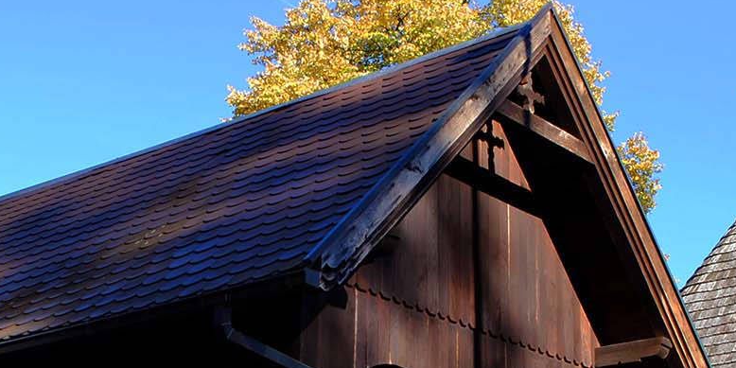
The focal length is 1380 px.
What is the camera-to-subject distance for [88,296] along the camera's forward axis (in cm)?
1080

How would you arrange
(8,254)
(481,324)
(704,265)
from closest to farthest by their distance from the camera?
(481,324)
(8,254)
(704,265)

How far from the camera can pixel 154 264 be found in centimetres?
1075

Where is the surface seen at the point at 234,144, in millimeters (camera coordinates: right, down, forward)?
(-1301, -383, 13465)

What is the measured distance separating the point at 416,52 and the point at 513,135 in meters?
13.9

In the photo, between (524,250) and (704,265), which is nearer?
(524,250)

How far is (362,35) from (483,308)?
50.9ft

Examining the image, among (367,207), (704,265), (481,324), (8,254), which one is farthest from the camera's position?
(704,265)

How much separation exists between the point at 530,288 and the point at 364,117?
7.01ft

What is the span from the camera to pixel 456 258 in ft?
37.5

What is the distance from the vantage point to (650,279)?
500 inches

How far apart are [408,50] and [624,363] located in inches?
540

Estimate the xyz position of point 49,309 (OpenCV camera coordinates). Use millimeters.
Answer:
(-2543, 1005, 10983)

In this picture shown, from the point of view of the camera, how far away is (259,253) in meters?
9.70

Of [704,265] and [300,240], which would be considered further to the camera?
[704,265]

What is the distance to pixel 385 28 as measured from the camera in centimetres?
2664

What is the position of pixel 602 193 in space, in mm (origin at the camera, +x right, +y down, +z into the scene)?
(2104, 87, 12444)

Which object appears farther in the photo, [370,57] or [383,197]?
[370,57]

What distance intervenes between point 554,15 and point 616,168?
1.55 metres

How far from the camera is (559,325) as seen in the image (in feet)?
41.9

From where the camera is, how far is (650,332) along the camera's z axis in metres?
13.1

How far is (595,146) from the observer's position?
12287mm

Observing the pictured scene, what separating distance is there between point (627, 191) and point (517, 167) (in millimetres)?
1008
